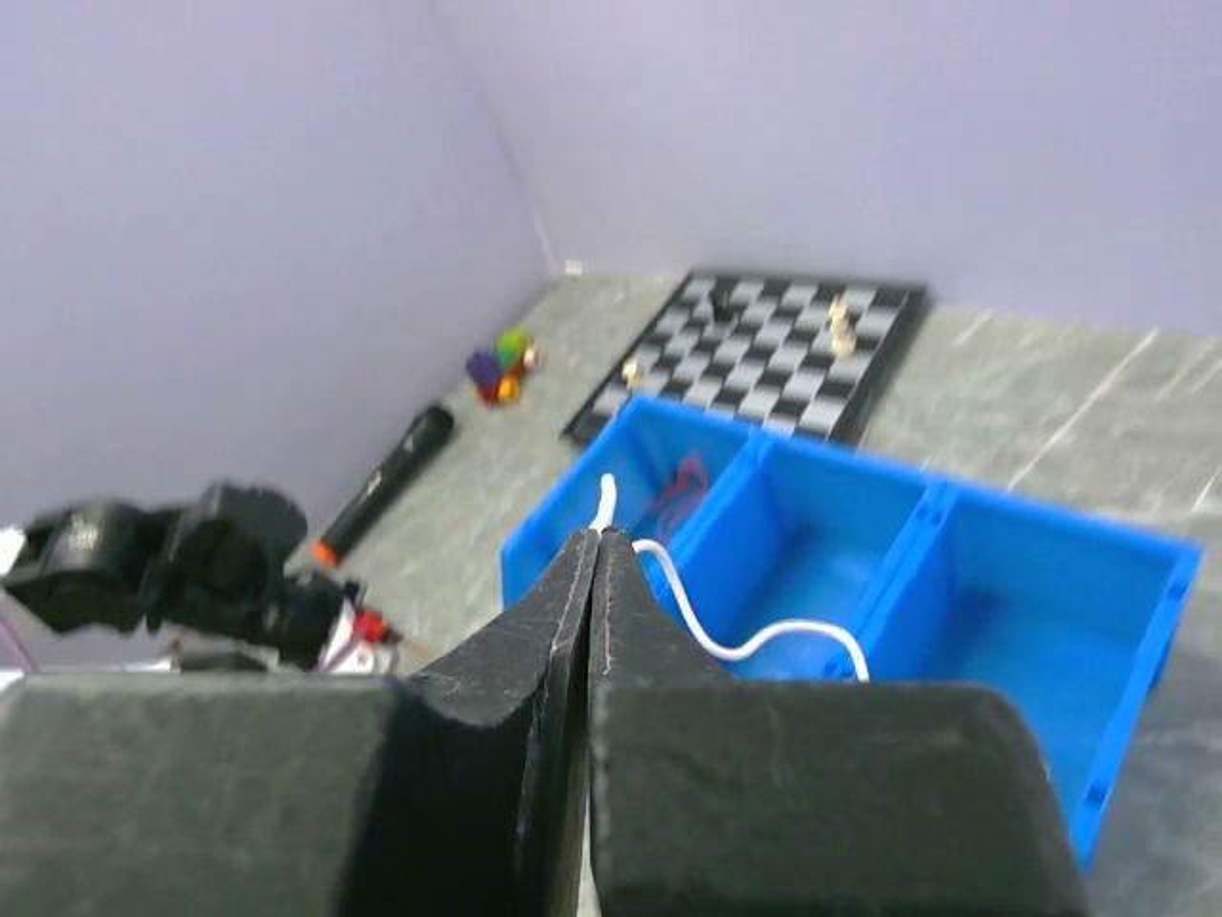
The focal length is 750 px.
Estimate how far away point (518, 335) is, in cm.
100.6
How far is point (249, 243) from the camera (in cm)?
84.8
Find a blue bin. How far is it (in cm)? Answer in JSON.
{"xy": [1051, 606], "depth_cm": 54.3}
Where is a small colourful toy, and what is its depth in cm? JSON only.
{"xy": [499, 367], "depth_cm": 96.9}
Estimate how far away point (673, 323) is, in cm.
94.3
